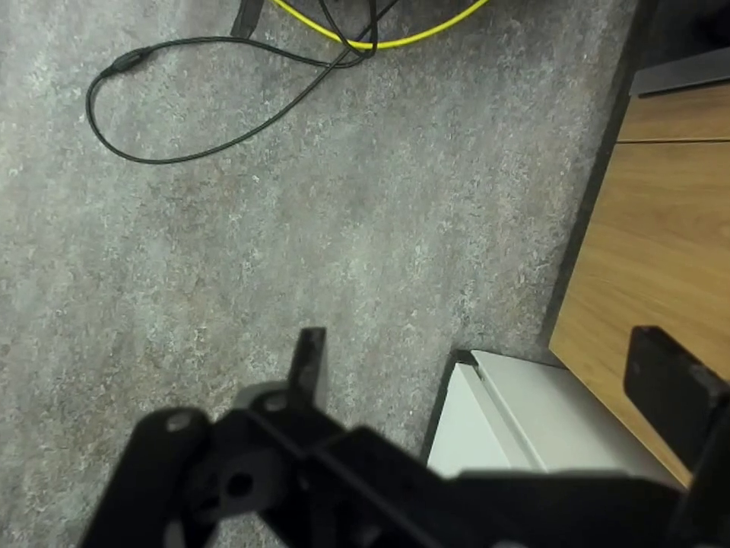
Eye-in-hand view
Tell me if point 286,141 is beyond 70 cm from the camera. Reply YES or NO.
YES
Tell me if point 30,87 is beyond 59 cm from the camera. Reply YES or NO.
YES
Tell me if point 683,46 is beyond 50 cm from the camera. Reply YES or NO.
YES
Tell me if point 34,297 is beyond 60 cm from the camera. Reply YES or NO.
YES
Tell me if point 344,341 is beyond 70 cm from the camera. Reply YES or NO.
YES
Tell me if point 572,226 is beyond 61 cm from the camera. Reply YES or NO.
YES
